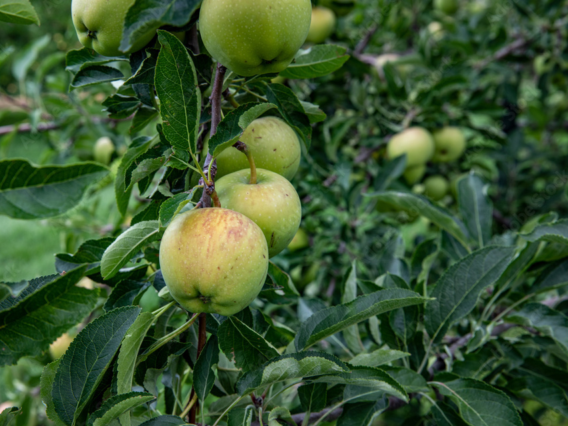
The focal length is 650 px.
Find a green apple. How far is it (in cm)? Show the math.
Pixel: (213, 261)
Endpoints: (168, 227), (259, 293)
Apparent size = √((259 − 168)² + (293 − 227)²) = 112 px
Actual size ≈ 7.2 cm
Depth = focal length × actual size / apparent size = 650 × 7.2 / 112 = 41.8 cm
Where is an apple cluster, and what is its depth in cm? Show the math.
Pixel: (237, 226)
Endpoints: (189, 310), (289, 126)
Apparent size = √((289 − 189)² + (310 − 126)²) = 209 px
Actual size ≈ 13.9 cm
Depth = focal length × actual size / apparent size = 650 × 13.9 / 209 = 43.2 cm
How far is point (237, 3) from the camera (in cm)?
41.6
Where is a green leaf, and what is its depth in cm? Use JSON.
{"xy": [15, 191], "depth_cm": 39.6}
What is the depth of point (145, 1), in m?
0.389
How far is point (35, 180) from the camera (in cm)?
39.8
